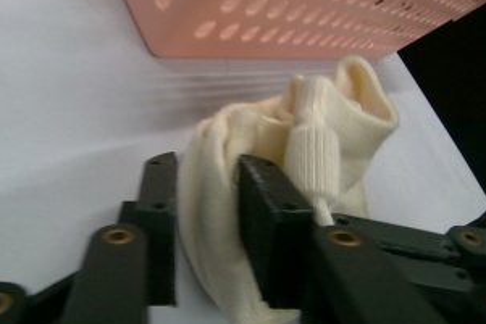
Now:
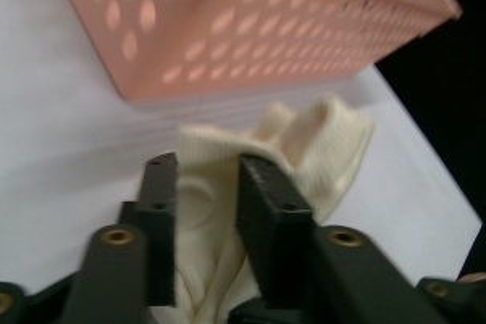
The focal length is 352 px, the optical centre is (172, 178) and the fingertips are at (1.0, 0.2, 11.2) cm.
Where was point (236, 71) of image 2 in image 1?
[265, 36]
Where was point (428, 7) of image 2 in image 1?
out of view
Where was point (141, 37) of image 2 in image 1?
out of view
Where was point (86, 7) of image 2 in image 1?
out of view
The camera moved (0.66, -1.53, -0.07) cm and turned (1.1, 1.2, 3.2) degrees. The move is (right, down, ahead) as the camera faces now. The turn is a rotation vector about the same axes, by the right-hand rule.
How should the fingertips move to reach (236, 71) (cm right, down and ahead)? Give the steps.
Match in image 1: (265, 36)
Lens distortion: small
Corrected for the turn = (265, 36) rotated by (-1.1, -1.2, -3.2) degrees = (249, 40)
Disparity in y = 40 − 71 = -31 px
Pixels from centre = 40 − 178 = -138 px
Depth = (focal length × move down − pixels from centre × move ahead) ÷ disparity = (352 × (-1.53) − (-138) × (-0.07)) ÷ (-31) = (-538.56 − 9.66) ÷ (-31) = -548.22 ÷ (-31) = 17.7 cm
Right of the camera = (x − centre x) × depth ÷ focal length = (236 − 172) × 17.7 ÷ 352 = 3.2 cm
Down from the camera = (y − centre y) × depth ÷ focal length = (71 − 178) × 17.7 ÷ 352 = -5.4 cm
From the fingertips = (right, down, depth) − fingertips = (3.2, -5.4, 17.7) − (1.0, 0.2, 11.2) = (2.2, -5.6, 6.5) cm
Between the fingers? no
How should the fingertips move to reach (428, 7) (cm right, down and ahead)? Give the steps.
Match in image 1: out of view, so can't triangulate
Depth by eye ≈ 21.3 cm
Right of the camera ≈ 15.7 cm
Down from the camera ≈ -10.5 cm
From the fingertips = (right, down, depth) − fingertips = (15.7, -10.5, 21.3) − (1.0, 0.2, 11.2) = (14.7, -10.7, 10.1) cm
Between the fingers? no
